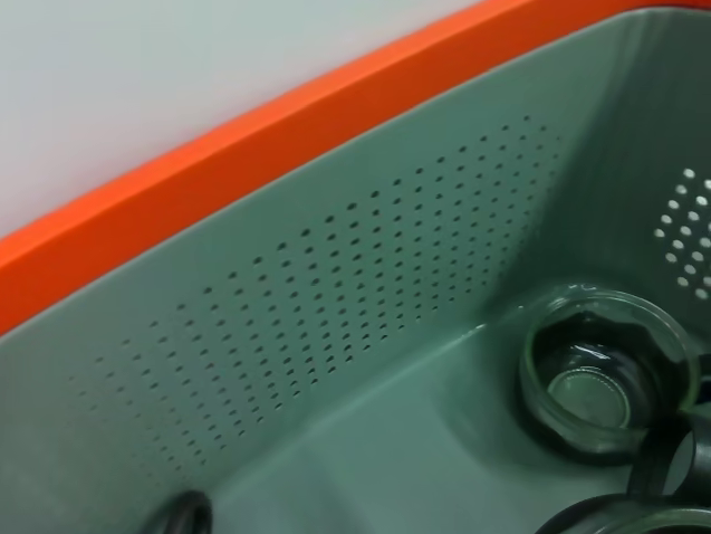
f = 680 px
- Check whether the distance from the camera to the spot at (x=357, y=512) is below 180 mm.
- No
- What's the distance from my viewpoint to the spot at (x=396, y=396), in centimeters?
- Approximately 35.4 cm
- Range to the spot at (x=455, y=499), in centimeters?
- Approximately 32.0 cm
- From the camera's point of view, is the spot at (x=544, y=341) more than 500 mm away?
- No
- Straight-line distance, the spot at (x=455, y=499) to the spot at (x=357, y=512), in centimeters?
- Approximately 4.6 cm
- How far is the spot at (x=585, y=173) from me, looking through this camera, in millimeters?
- Approximately 324 mm
